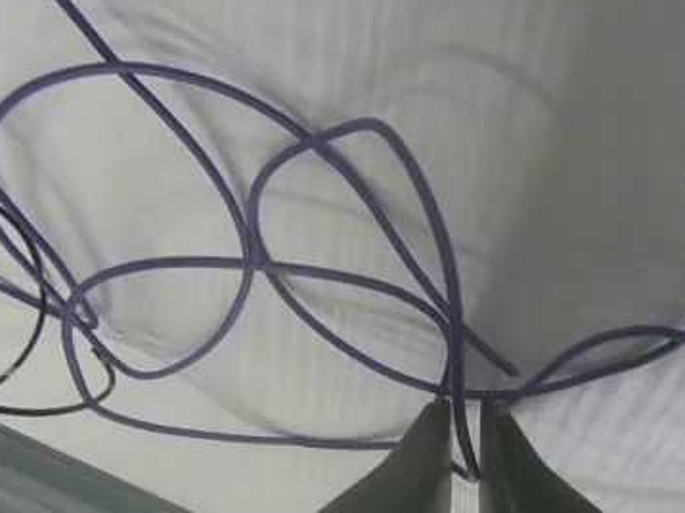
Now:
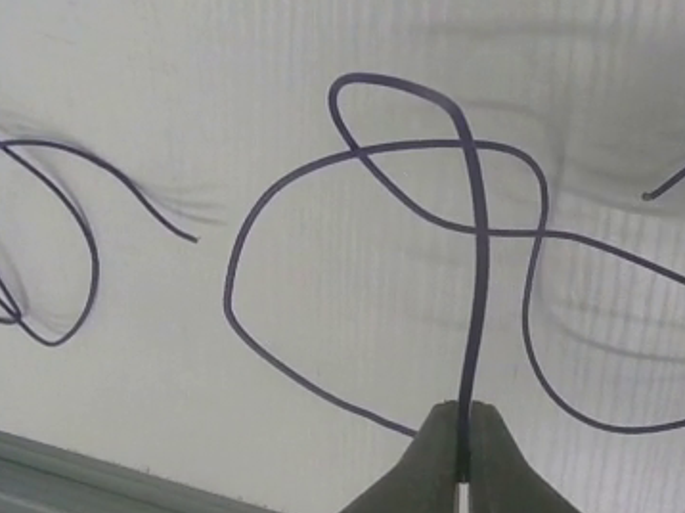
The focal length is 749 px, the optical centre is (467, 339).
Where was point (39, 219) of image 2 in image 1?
[165, 187]
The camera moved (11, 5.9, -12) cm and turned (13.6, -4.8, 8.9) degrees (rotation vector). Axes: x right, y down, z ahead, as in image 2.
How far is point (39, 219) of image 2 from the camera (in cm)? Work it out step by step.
Match in image 1: (165, 187)
Lens distortion: small
Corrected for the turn = (165, 187) rotated by (-13.6, 4.8, -8.9) degrees = (234, 410)
Parallax in x = 234 - 39 = 195 px
Pixels from centre = 234 - 467 = -233 px
Depth = (focal length · move right - pixels from centre · move ahead) / parallax = (749 · 11 - (-233) · (-12)) / 195 = (8239 - 2796) / 195 = 5443 / 195 = 27.9 cm
